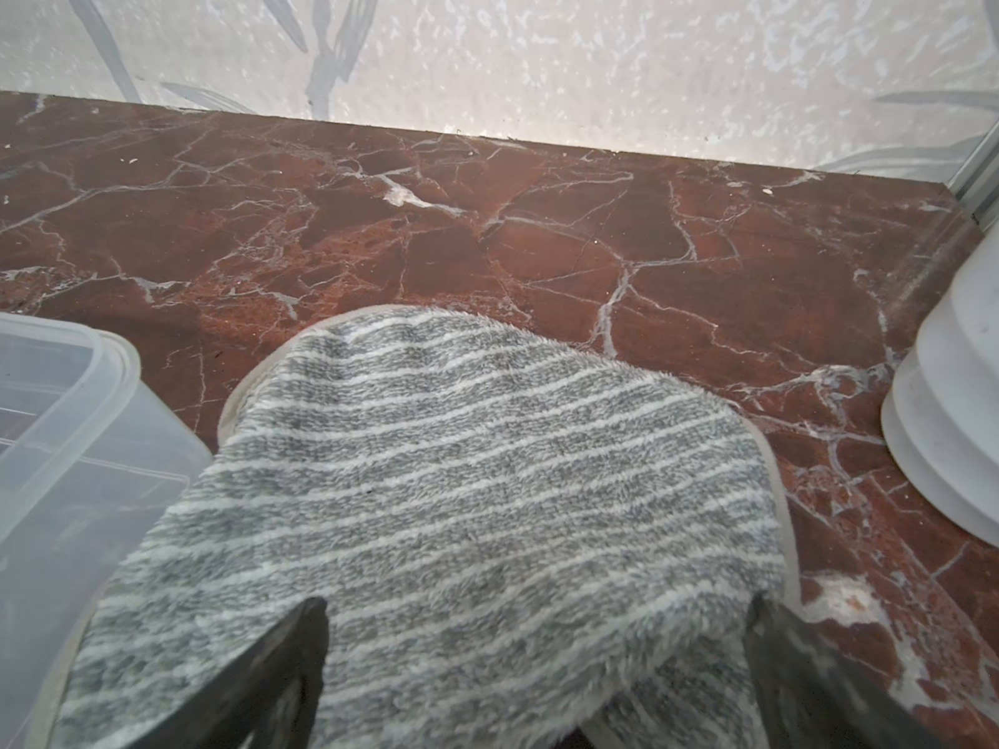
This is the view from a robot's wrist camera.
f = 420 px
With a tolerance of 2 inches, is the gripper pointed at the grey striped cloth near <518, 500>? Reply YES or NO.
YES
Depth of the grey striped cloth near <518, 500> from the viewer, in inches? Answer in a sentence.
In this image, the depth of the grey striped cloth near <518, 500> is roughly 6.7 inches.
